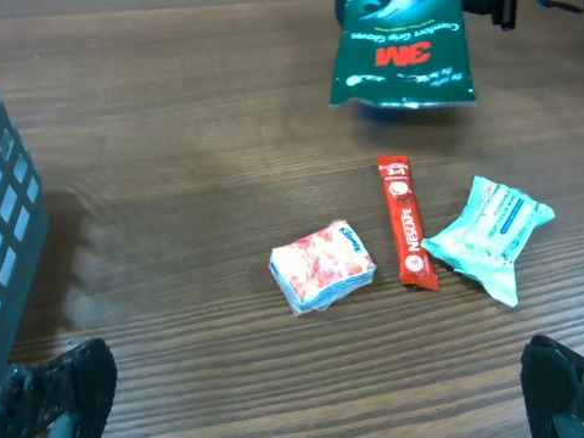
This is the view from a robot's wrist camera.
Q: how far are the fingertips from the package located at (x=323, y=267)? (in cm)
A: Approx. 20.8 centimeters.
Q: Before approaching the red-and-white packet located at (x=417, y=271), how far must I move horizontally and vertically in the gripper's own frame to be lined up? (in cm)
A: Right by 8.0 centimeters, down by 10.8 centimeters.
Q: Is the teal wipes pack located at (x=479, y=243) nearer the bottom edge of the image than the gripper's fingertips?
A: No.
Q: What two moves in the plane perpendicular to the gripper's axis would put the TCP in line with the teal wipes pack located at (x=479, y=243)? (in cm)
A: Right by 13.0 centimeters, down by 8.6 centimeters.
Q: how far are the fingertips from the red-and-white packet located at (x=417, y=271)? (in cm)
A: Approx. 24.1 centimeters.
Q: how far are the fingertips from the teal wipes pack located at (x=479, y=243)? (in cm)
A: Approx. 26.0 centimeters.
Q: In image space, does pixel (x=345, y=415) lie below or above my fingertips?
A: Below.
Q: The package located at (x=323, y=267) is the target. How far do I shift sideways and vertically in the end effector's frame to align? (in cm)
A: Right by 0.2 centimeters, down by 9.4 centimeters.
